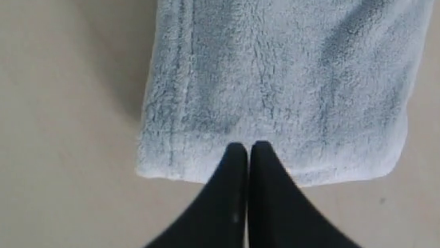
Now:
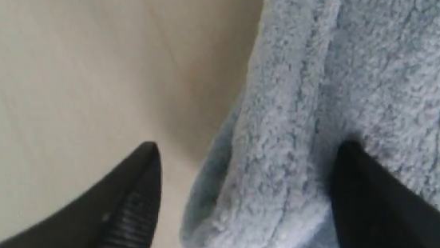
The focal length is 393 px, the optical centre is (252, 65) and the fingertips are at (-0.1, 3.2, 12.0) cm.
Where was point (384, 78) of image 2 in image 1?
[222, 39]
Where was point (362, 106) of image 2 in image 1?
[216, 60]
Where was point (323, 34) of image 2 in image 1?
[186, 28]
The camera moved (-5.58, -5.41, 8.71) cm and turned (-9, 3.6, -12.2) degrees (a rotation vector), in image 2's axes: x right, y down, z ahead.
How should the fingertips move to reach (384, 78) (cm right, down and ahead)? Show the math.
In image 1: (222, 39)
Lens distortion: small
Corrected for the turn = (222, 39) rotated by (9, -3.6, 12.2) degrees = (209, -33)
Shift in x = 209 - 384 = -175 px
Pixels from centre = 209 - 252 = -43 px
Depth = (focal length · move right - pixels from centre · move ahead) / shift = (393 · (-5.58) - (-43) · 8.71) / (-175) = (-2192.94 - (-374.53)) / (-175) = -1818.41 / (-175) = 10.4 cm
Right of the camera = (x - centre x) · depth / focal length = (384 - 252) · 10.4 / 393 = 3.5 cm
Down from the camera = (y - centre y) · depth / focal length = (78 - 65) · 10.4 / 393 = 0.3 cm
From the fingertips = (right, down, depth) - fingertips = (3.5, 0.3, 10.4) - (-0.1, 3.2, 12.0) = (3.6, -2.9, -1.6) cm
Would closing now pinch that exact spot? no
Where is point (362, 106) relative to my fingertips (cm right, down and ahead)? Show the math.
In image 1: (216, 60)
Lens distortion: small
Corrected for the turn = (216, 60) rotated by (9, -3.6, 12.2) degrees = (199, -13)
Shift in x = 199 - 362 = -163 px
Pixels from centre = 199 - 252 = -53 px
Depth = (focal length · move right - pixels from centre · move ahead) / shift = (393 · (-5.58) - (-53) · 8.71) / (-163) = (-2192.94 - (-461.63)) / (-163) = -1731.31 / (-163) = 10.6 cm
Right of the camera = (x - centre x) · depth / focal length = (362 - 252) · 10.6 / 393 = 3.0 cm
Down from the camera = (y - centre y) · depth / focal length = (106 - 65) · 10.6 / 393 = 1.1 cm
From the fingertips = (right, down, depth) - fingertips = (3.0, 1.1, 10.6) - (-0.1, 3.2, 12.0) = (3.1, -2.1, -1.4) cm
Would closing now pinch that exact spot? no
